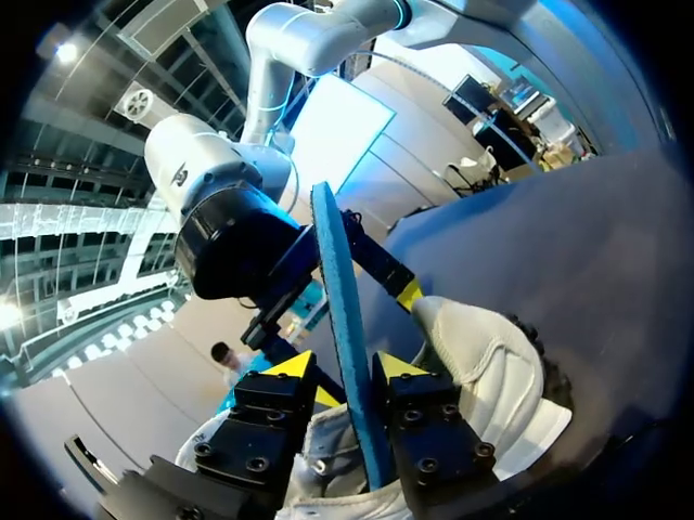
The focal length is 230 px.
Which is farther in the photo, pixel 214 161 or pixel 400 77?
pixel 400 77

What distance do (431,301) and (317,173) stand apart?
2.01 metres

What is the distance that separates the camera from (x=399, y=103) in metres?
1.88

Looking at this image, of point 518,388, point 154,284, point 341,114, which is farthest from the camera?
point 154,284

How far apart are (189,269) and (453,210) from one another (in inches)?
21.20

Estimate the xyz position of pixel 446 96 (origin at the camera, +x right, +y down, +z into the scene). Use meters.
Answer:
(1.120, -1.871, 1.857)

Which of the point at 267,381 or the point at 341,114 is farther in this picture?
the point at 341,114

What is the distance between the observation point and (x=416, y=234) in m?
0.63

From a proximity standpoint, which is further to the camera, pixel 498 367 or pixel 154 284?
pixel 154 284

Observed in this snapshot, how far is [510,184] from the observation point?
311mm

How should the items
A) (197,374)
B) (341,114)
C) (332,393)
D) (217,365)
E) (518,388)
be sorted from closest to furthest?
(518,388), (332,393), (341,114), (197,374), (217,365)

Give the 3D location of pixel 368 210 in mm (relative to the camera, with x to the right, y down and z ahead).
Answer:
(212, -509, 2094)

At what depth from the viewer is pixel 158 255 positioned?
4.82 m

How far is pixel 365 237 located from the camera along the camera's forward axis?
0.525 feet

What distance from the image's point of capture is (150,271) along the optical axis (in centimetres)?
486.2

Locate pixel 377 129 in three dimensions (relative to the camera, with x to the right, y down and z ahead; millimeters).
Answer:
(239, -1001, 1469)

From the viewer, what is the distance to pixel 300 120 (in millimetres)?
1600

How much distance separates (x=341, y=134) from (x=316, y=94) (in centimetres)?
39.9

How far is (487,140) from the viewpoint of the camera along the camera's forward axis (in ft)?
5.69

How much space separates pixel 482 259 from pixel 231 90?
586.4 cm

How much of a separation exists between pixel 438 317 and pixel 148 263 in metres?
7.11

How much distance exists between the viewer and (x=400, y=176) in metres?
2.01

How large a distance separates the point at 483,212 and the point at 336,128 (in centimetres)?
160.2
